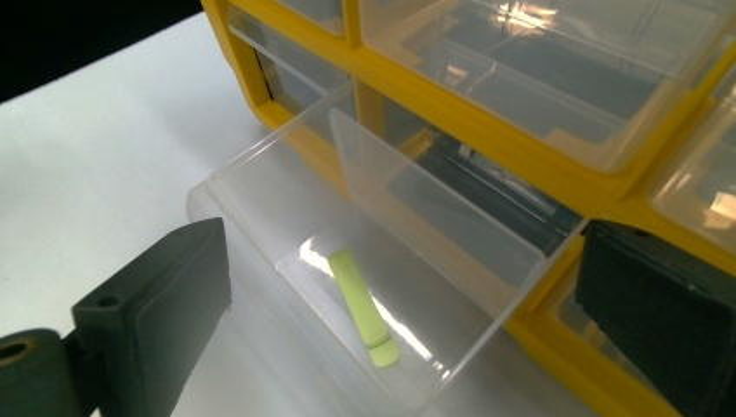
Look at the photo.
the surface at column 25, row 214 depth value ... 28.5 centimetres.
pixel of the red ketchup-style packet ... No red ketchup-style packet in view.
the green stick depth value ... 18.6 centimetres.
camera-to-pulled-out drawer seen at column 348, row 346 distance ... 20.7 centimetres.
